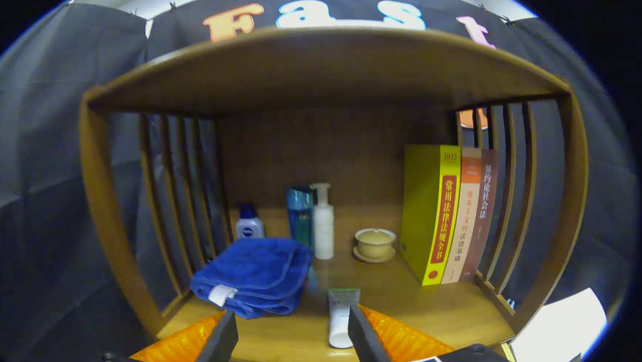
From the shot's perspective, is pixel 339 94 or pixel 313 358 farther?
pixel 339 94

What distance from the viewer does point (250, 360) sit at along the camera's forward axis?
21.4 cm

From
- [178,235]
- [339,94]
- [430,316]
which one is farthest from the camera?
[339,94]

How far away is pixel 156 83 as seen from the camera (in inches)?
8.02

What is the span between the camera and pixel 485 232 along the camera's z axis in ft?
1.17

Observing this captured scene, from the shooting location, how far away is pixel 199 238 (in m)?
0.41

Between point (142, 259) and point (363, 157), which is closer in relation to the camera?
point (363, 157)

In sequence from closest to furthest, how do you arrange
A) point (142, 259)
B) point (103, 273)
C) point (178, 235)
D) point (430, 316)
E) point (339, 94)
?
1. point (430, 316)
2. point (178, 235)
3. point (339, 94)
4. point (103, 273)
5. point (142, 259)

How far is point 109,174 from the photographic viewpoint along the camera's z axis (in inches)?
8.18

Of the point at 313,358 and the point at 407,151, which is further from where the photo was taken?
the point at 407,151

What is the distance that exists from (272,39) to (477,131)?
0.41 meters

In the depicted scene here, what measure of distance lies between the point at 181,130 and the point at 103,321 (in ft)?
2.38

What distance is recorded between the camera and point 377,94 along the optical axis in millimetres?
406

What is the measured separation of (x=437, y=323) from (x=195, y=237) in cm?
46.0

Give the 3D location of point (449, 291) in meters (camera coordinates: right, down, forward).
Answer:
(0.246, 0.215, 0.350)

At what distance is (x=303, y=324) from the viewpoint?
29.3 centimetres

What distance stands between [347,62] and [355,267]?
43.1 centimetres

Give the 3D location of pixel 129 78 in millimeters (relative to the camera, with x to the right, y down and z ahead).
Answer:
(-185, -135, 165)

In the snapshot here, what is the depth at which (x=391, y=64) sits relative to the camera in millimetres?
242

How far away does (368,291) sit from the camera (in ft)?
1.24

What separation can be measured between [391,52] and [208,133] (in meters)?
0.42

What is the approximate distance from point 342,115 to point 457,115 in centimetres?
26.7

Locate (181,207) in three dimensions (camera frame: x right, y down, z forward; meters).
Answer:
(-0.245, 0.047, 0.372)
